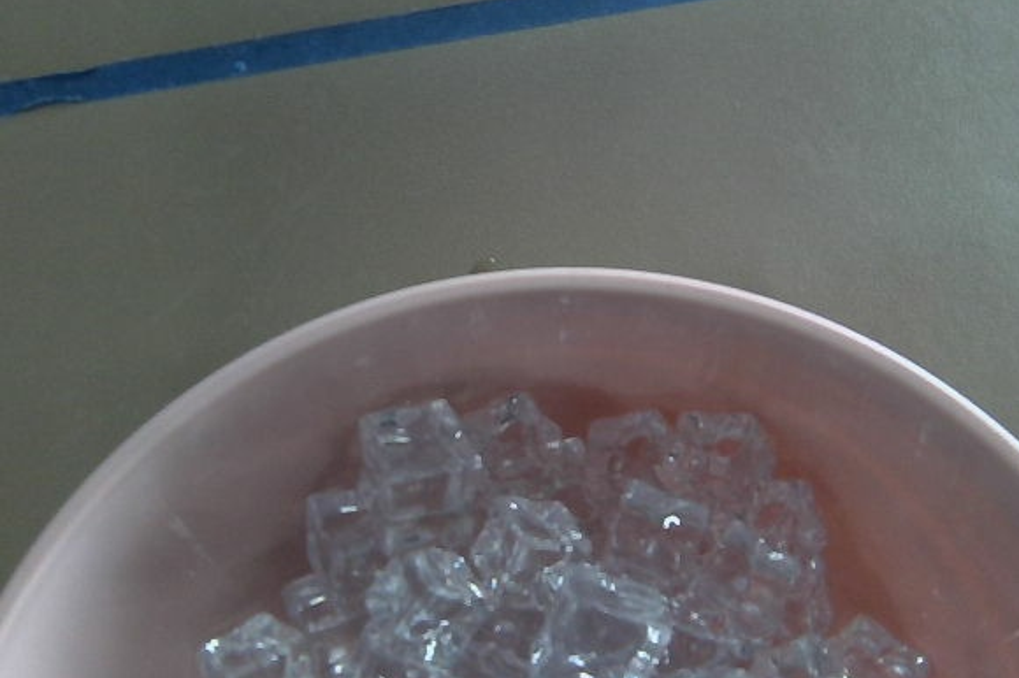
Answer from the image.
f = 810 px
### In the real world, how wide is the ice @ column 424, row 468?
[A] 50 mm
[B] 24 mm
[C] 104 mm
[B]

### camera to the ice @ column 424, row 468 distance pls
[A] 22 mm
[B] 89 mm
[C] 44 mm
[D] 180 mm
[D]

